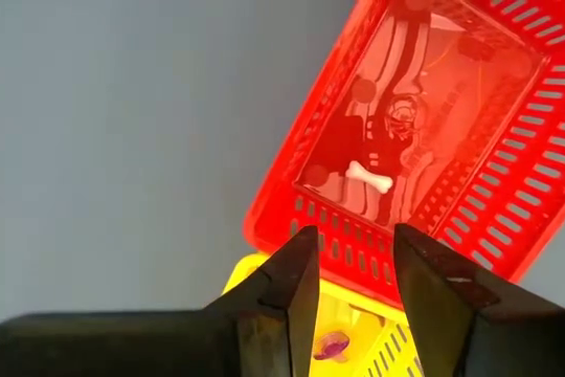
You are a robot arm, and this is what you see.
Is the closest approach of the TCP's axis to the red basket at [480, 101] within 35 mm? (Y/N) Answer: N
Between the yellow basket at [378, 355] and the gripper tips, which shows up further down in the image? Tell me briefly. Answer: The yellow basket at [378, 355] is further down in the image.
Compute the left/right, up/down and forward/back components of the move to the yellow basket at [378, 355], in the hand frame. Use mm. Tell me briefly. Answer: Roughly 24 mm right, 111 mm down and 60 mm forward.
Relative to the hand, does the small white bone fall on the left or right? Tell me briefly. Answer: From what I can see, right.
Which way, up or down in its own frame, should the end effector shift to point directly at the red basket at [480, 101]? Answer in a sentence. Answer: In the end effector's frame, the vertical direction toward the red basket at [480, 101] is up.
